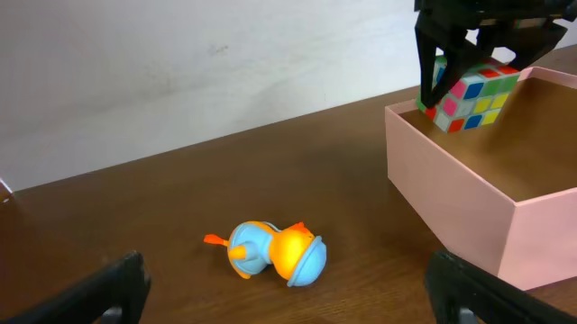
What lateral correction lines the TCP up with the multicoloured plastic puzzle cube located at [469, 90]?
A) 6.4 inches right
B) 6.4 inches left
A) 6.4 inches right

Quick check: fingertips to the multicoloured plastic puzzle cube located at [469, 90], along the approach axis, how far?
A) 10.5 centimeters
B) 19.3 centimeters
B) 19.3 centimeters

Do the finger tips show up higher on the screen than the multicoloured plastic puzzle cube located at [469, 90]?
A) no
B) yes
A) no

